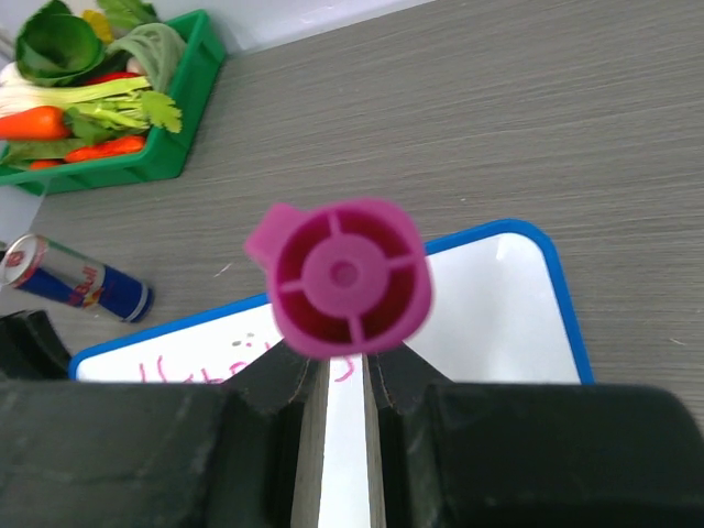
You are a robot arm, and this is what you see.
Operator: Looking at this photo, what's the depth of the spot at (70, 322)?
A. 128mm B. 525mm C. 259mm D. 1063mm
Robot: B. 525mm
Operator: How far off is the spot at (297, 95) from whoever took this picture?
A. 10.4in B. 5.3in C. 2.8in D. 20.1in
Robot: D. 20.1in
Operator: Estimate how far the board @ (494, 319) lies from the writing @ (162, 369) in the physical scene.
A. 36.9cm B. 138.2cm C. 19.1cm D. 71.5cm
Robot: C. 19.1cm
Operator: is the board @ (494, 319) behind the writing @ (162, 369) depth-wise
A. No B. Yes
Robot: A. No
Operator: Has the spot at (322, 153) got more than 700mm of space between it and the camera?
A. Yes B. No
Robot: B. No
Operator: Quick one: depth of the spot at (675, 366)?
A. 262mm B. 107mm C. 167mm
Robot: A. 262mm
